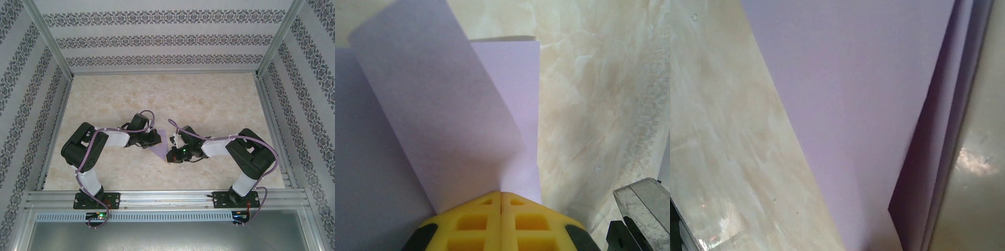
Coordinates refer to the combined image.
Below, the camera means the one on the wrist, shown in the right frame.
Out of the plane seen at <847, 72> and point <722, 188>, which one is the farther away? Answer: Point <722, 188>
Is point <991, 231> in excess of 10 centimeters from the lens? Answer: No
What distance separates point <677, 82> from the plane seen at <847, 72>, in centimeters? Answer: ~15.4 centimeters
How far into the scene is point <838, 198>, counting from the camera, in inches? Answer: ~3.8 inches
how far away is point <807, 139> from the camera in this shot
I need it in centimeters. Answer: ~10.2 centimeters
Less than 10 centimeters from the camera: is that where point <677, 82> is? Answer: No
